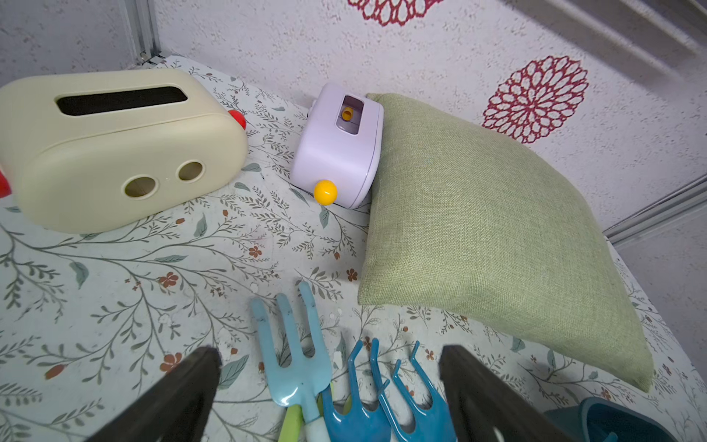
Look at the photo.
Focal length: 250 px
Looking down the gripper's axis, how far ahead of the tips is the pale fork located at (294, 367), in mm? around 82 millimetres
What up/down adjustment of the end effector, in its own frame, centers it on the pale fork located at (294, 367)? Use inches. down 5.0 inches
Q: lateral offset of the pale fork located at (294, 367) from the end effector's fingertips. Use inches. left 1.5 inches
